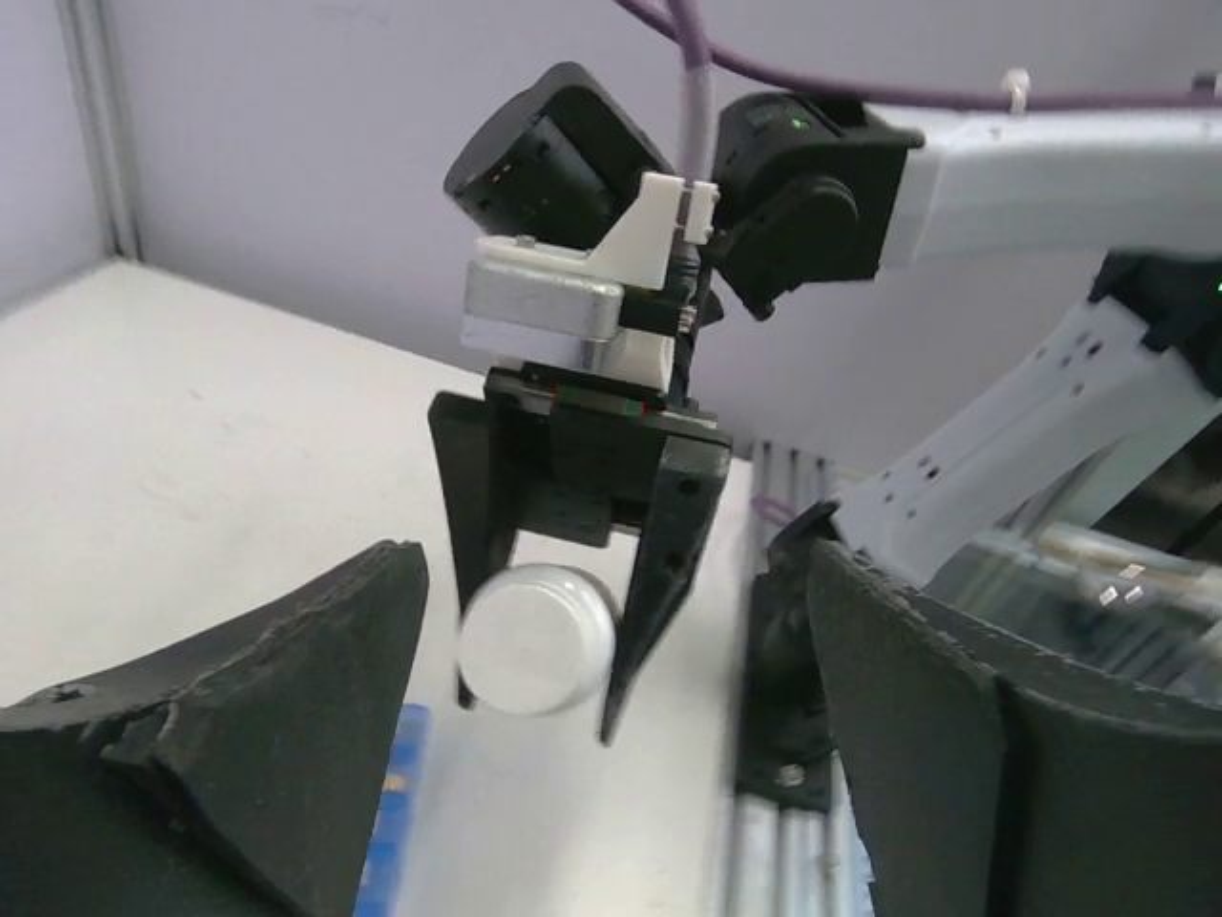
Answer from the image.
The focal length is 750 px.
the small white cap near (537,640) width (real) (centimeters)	5
